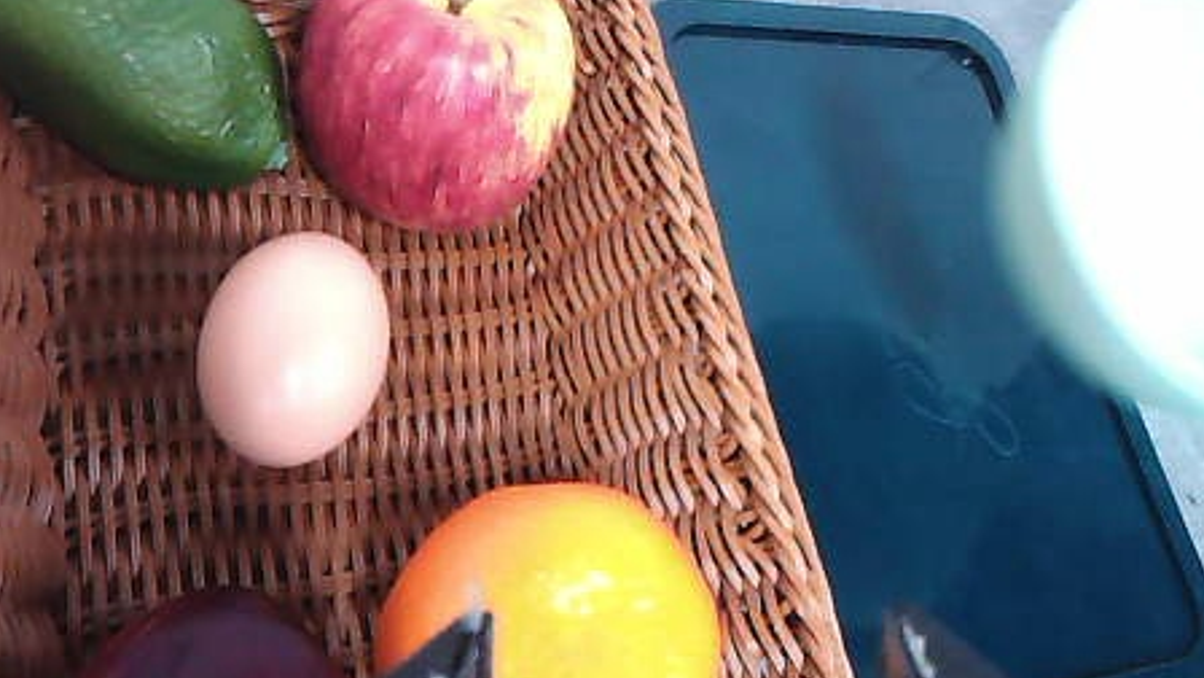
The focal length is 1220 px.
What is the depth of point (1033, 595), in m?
0.402
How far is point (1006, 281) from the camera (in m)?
0.458
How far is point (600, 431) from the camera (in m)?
0.342
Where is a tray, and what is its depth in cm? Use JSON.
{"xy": [979, 488], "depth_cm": 41.2}
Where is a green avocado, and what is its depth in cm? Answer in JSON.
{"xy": [114, 39], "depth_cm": 28.8}
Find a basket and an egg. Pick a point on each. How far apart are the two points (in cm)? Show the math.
Basket: pixel (41, 488), depth ≈ 28.2 cm
Egg: pixel (299, 326), depth ≈ 28.8 cm
Gap across the image ≈ 6.8 cm
Depth gap = 28.8 - 28.2 = 0.6 cm
Straight-line distance = √(gap across the image² + depth gap²) = √(6.8² + 0.6²) = 6.8 cm
